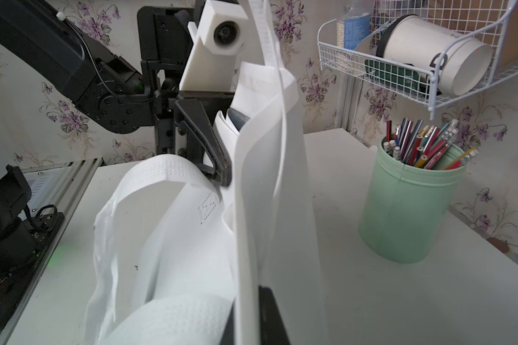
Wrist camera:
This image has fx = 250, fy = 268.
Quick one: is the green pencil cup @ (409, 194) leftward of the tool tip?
nope
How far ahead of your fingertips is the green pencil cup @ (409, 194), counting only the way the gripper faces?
206 mm
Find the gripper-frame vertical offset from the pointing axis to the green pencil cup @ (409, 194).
down 91 mm
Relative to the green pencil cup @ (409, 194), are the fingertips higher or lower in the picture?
lower
